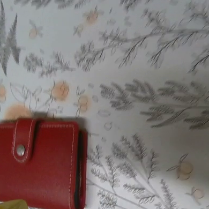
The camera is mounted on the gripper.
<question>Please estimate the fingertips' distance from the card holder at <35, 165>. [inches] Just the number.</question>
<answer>4.5</answer>
